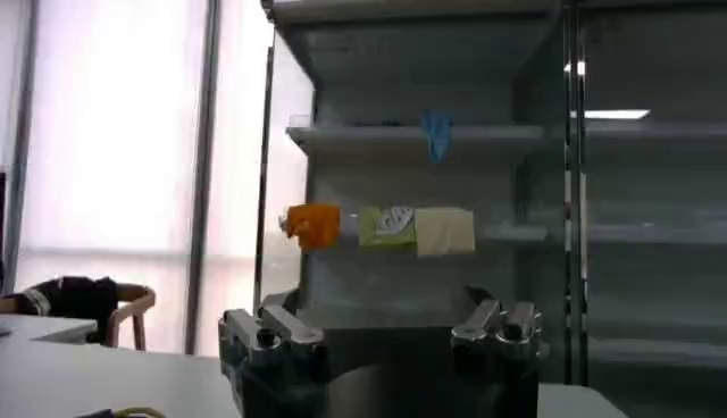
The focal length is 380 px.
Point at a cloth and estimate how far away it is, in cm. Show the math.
Pixel: (445, 224)
Endpoints: (415, 232), (474, 229)
Size in pixels = sqrt((474 - 415)^2 + (232 - 229)^2) = 59 px
True size ≈ 19.2 cm
Depth = focal length * true size / size in pixels = 380 * 19.2 / 59 = 123.7 cm
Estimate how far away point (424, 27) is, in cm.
131.4
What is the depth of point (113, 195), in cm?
215.6
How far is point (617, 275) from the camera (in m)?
1.137
